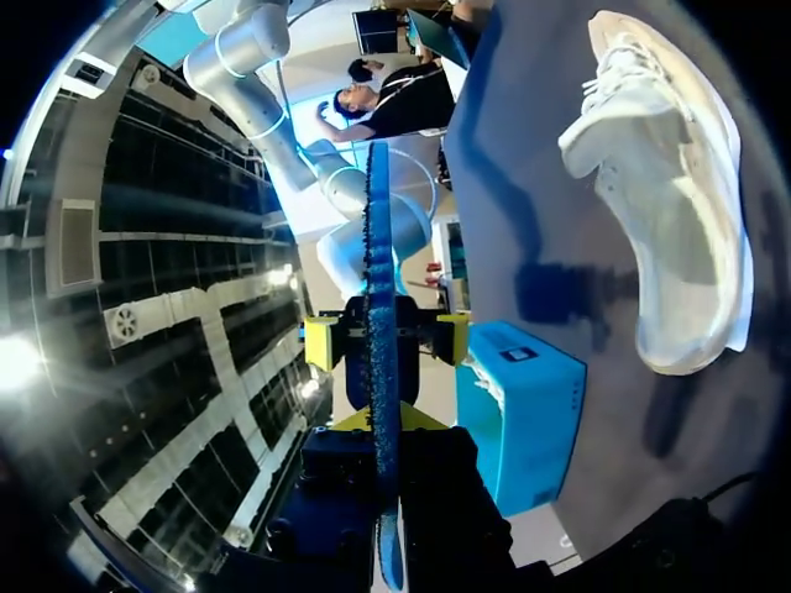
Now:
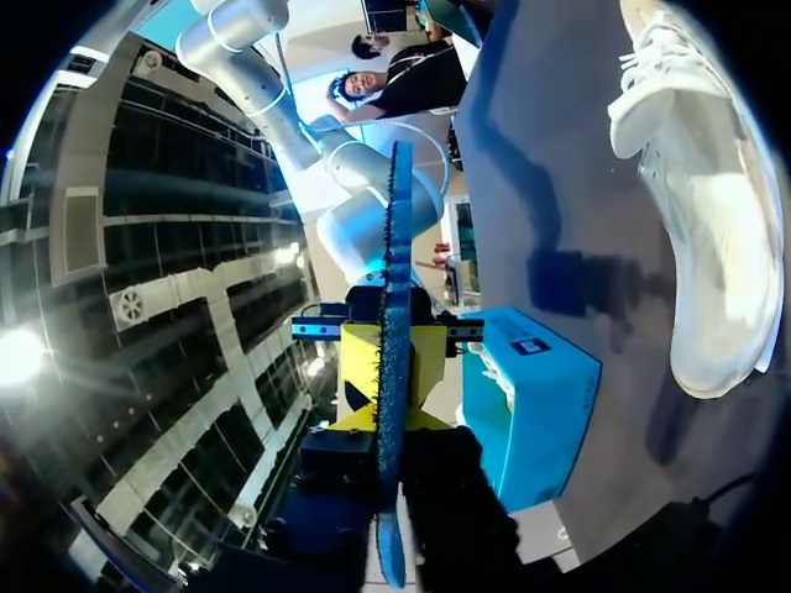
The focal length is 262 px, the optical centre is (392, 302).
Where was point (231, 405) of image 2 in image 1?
[226, 426]
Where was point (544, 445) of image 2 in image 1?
[536, 446]
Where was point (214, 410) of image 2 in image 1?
[208, 431]
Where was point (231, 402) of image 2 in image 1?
[226, 422]
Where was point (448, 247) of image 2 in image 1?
[439, 266]
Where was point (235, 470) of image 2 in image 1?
[230, 490]
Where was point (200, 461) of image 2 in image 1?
[195, 481]
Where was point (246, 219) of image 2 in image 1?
[240, 240]
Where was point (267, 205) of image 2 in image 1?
[260, 226]
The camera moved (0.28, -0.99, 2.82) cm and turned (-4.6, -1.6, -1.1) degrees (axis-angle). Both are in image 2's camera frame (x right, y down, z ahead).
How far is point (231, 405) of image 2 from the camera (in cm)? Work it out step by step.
Same point in image 1: (226, 426)
Lens distortion: too large to triangulate
Depth by eye ≈ 419.7 cm
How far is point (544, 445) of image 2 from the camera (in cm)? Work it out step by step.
Same point in image 1: (536, 446)
Lens distortion: too large to triangulate
Depth by eye ≈ 28.8 cm
